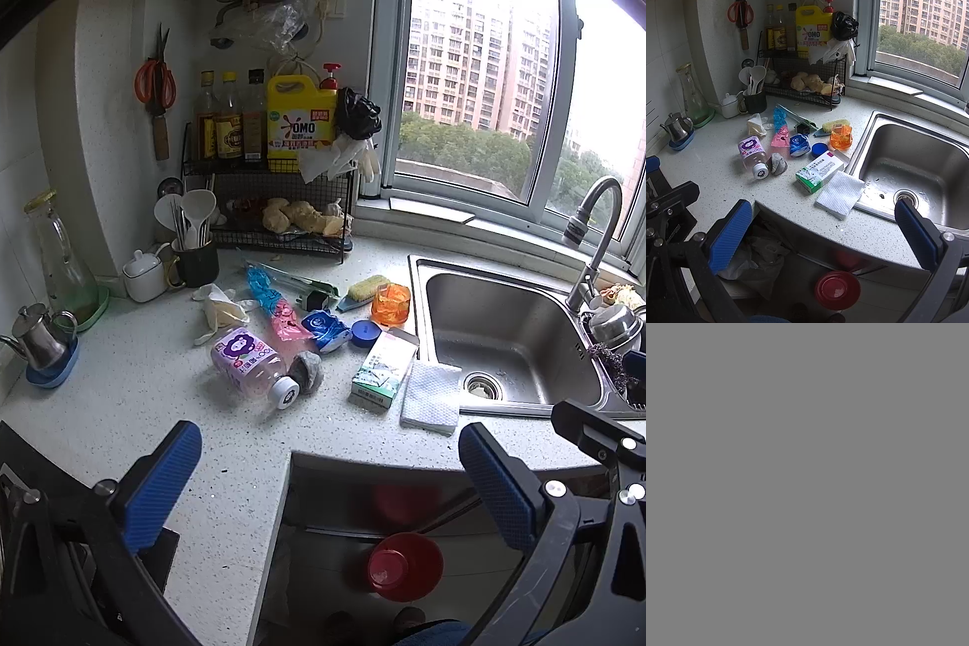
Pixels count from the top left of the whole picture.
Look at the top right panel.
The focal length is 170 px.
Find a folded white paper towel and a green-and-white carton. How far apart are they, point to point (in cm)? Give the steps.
Folded white paper towel: at (840, 194), depth ≈ 36.1 cm
Green-and-white carton: at (820, 170), depth ≈ 39.5 cm
Offset in the image plane ≈ 6.7 cm
Depth offset = 39.5 - 36.1 = 3.4 cm
Straight-line distance = √(offset in the image plane² + depth offset²) = √(6.7² + 3.4²) = 7.5 cm
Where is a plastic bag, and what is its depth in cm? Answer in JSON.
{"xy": [759, 262], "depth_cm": 70.5}
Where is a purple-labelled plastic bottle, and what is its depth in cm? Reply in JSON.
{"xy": [753, 156], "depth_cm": 39.5}
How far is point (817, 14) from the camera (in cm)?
45.4
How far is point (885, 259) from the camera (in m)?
0.265
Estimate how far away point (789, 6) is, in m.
0.474
